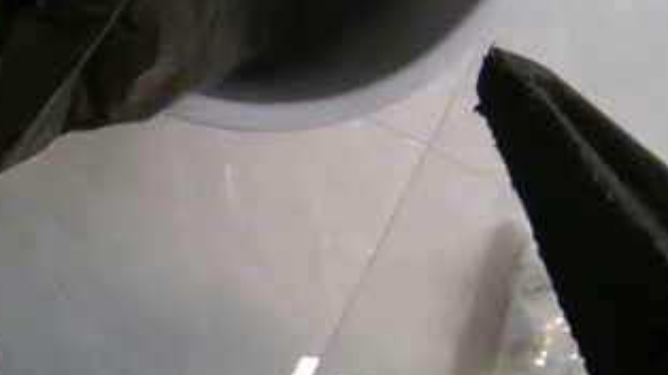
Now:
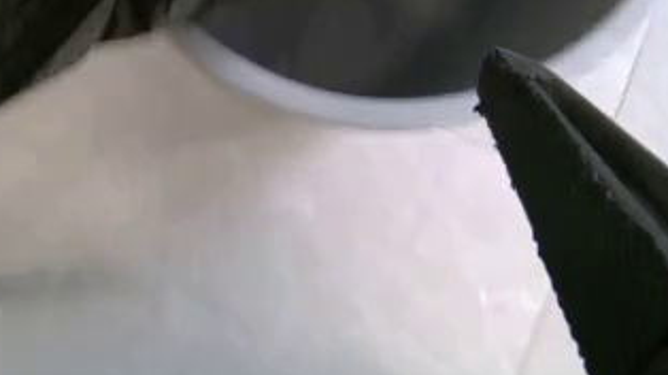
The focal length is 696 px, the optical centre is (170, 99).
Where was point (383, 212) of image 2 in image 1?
[248, 159]
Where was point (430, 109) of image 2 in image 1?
[277, 114]
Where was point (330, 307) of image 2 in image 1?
[191, 243]
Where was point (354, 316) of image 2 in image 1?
[211, 252]
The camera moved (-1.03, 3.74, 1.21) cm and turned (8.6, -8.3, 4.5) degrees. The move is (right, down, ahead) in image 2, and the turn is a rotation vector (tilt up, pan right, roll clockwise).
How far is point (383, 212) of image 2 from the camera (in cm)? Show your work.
In image 1: (248, 159)
Lens distortion: small
With the camera's turn undone = (248, 159) rotated by (-8.6, 8.3, -4.5) degrees = (365, 259)
Disparity in y = 259 - 212 = 47 px
Pixels from centre = 259 - 99 = 160 px
Depth = (focal length × move down - pixels from centre × move ahead) / disparity = (696 × 3.74 - 160 × 1.21) / 47 = (2603.04 - 193.6) / 47 = 2409.44 / 47 = 51.3 cm
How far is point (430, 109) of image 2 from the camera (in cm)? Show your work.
In image 1: (277, 114)
Lens distortion: small
With the camera's turn undone = (277, 114) rotated by (-8.6, 8.3, -4.5) degrees = (391, 209)
Disparity in y = 209 - 109 = 100 px
Pixels from centre = 209 - 99 = 110 px
Depth = (focal length × move down - pixels from centre × move ahead) / disparity = (696 × 3.74 - 110 × 1.21) / 100 = (2603.04 - 133.1) / 100 = 2469.94 / 100 = 24.7 cm
